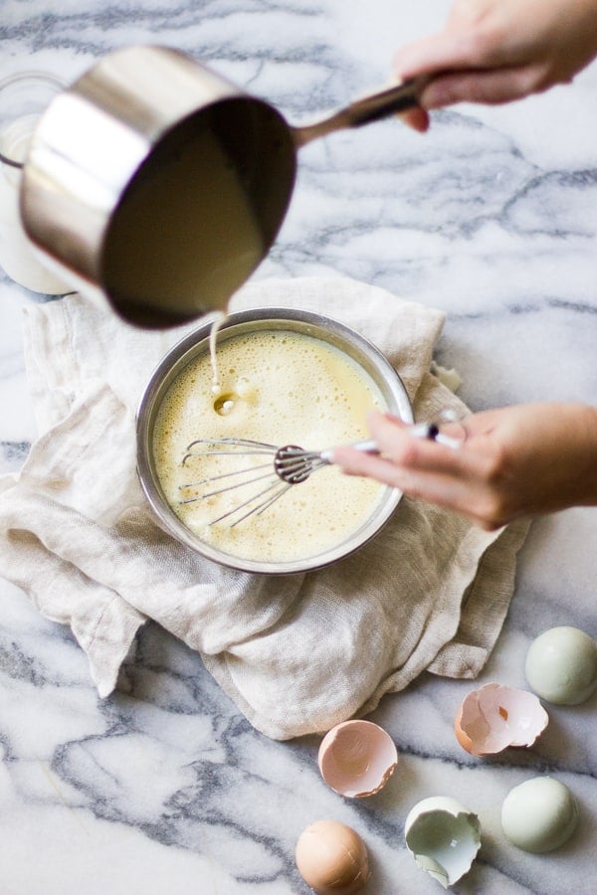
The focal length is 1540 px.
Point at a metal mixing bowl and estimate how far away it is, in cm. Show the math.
Position in the image: (244, 327)
Edges: (164, 528), (355, 333)
Apparent size = sqrt((355 - 164)**2 + (528 - 333)**2) = 273 px
Physical size ~ 15.6 cm
Distance from the camera = focal length * physical size / apparent size = 1540 * 15.6 / 273 = 88.0 cm
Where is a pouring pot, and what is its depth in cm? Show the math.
Position in the image: (166, 183)
Edges: (26, 231), (420, 88)
Apparent size = sqrt((420 - 26)**2 + (231 - 88)**2) = 419 px
Physical size ~ 19.9 cm
Distance from the camera = focal length * physical size / apparent size = 1540 * 19.9 / 419 = 73.1 cm
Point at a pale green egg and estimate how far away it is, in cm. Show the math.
Position in the image: (539, 814)
Edges: (507, 837), (570, 792)
Apparent size = sqrt((570 - 507)**2 + (837 - 792)**2) = 77 px
Physical size ~ 4.4 cm
Distance from the camera = focal length * physical size / apparent size = 1540 * 4.4 / 77 = 88.0 cm
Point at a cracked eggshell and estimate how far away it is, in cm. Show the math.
Position in the image: (498, 719)
Edges: (454, 727), (546, 712)
Apparent size = sqrt((546 - 454)**2 + (727 - 712)**2) = 93 px
Physical size ~ 5.5 cm
Distance from the camera = focal length * physical size / apparent size = 1540 * 5.5 / 93 = 91.1 cm
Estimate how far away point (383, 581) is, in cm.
90.1
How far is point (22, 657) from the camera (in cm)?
90.8
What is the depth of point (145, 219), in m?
0.74
